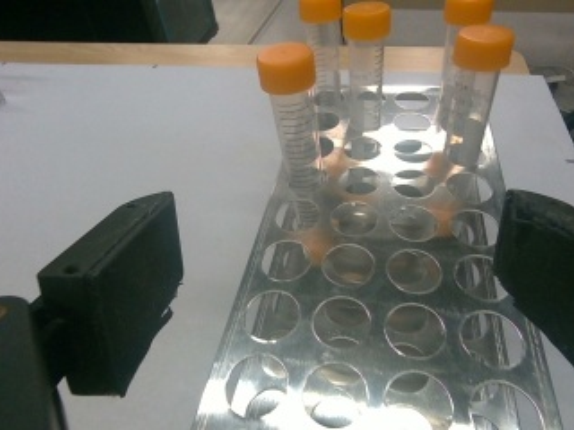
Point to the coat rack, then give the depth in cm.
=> can't see any coat rack
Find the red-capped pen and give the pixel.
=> not in frame
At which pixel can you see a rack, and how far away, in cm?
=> [379, 357], 11.9 centimetres
